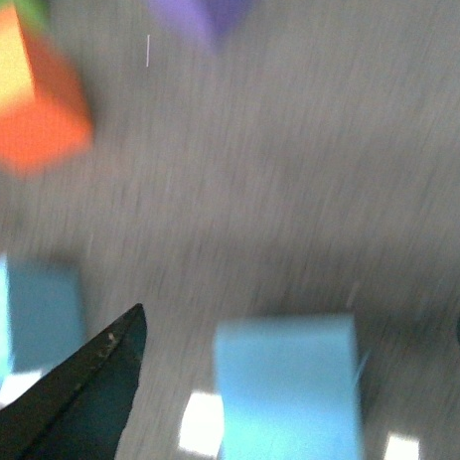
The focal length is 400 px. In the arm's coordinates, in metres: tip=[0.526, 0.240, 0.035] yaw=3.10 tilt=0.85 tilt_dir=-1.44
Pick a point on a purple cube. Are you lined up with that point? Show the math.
Purple cube: at (203, 12)
Going straight down, the gripper lands at: (307, 328)
Error right in the image ≈ -0.060 m
Error up in the image ≈ 0.182 m
Image right, in the arm's axes = (cos(yaw), sin(yaw)) = (cos(3.10), sin(3.10)) = (-0.999, 0.042)
Image up, in the arm's axes = (-sin(yaw), cos(yaw)) = (-0.042, -0.999)
Move = error right · image right + error up · image up = -0.060 · (-0.999, 0.042) + 0.182 · (-0.042, -0.999) = (0.052, -0.184) m
New position = tip + move = (0.526, 0.240) + (0.052, -0.184) = (0.578, 0.056) m
Length of the move = √(0.052² + (-0.184)²) = 0.191 m
Lined up (within 0.02 m)? 0.191 ≥ 0.02, so no
